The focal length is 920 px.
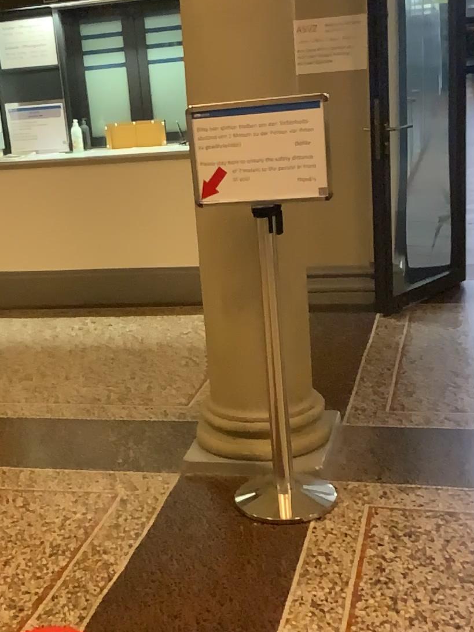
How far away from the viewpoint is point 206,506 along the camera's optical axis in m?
3.21

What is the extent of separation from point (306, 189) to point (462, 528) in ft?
3.84

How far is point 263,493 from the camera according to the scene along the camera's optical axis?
3.19m

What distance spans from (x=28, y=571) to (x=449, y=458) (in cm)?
158

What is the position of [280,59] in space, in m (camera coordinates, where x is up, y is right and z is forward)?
(0.86, 0.14, 3.13)

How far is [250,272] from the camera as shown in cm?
328

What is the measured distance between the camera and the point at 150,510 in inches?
126

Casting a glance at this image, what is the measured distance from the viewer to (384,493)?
321cm

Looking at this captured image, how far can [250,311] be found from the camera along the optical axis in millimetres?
3320

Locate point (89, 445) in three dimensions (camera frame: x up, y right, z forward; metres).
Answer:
(-0.54, -0.61, 3.81)

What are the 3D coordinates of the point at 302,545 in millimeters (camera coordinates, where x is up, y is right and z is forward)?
(-720, 204, 2907)

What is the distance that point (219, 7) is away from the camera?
10.1 ft

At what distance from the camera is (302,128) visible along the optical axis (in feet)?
9.29

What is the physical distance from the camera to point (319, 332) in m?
4.99
